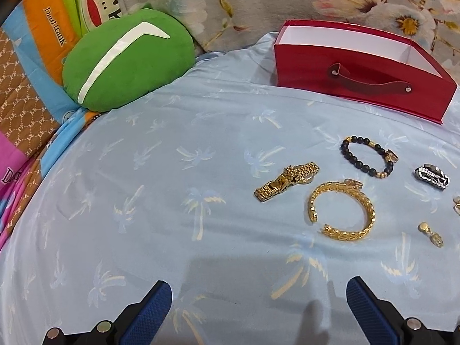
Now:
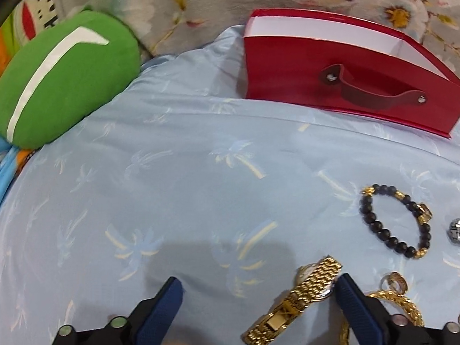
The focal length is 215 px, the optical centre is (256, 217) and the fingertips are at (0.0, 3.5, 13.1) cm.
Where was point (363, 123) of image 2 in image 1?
[359, 104]
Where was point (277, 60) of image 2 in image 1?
[297, 60]
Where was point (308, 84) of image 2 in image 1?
[320, 77]
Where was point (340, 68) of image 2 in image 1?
[339, 65]
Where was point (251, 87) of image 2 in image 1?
[279, 78]
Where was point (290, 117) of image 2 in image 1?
[304, 97]
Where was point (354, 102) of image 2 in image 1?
[351, 89]
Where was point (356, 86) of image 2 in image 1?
[351, 78]
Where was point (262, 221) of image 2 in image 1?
[276, 146]
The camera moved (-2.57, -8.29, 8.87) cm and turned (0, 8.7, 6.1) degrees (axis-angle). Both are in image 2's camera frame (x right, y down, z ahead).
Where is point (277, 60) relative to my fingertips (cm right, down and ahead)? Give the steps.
In image 1: (297, 60)
Lens distortion: too large to triangulate
Depth by eye ≈ 18.4 cm
Right of the camera ≈ 2.2 cm
Down from the camera ≈ -16.8 cm
From the fingertips = (right, down, depth) − fingertips = (2.2, -16.8, 18.4) − (0.0, 3.5, 13.1) = (2.2, -20.3, 5.3) cm
Between the fingers? no
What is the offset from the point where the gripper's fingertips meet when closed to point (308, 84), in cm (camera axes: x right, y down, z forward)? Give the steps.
In image 1: (320, 77)
Lens distortion: too large to triangulate
Depth by eye ≈ 20.9 cm
Right of the camera ≈ 5.9 cm
Down from the camera ≈ -15.4 cm
From the fingertips = (right, down, depth) − fingertips = (5.9, -15.4, 20.9) − (0.0, 3.5, 13.1) = (5.9, -18.9, 7.8) cm
Between the fingers? no
